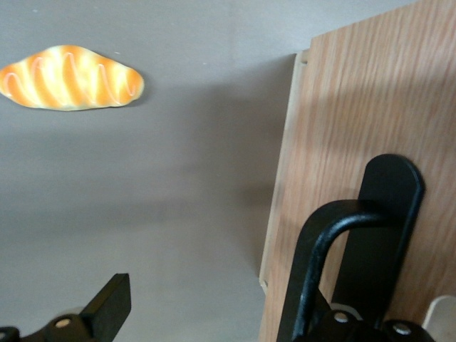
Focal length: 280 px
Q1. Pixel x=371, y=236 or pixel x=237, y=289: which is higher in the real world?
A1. Pixel x=371, y=236

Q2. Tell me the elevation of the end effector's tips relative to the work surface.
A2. 207 millimetres

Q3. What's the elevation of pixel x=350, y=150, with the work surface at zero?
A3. 215 millimetres

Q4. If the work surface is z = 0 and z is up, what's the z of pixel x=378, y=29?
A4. 210 millimetres

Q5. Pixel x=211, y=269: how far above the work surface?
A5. 0 millimetres

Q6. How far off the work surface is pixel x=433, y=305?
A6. 280 millimetres

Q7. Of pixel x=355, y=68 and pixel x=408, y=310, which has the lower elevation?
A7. Pixel x=355, y=68

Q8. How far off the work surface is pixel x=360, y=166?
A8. 225 millimetres

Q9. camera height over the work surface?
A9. 346 millimetres

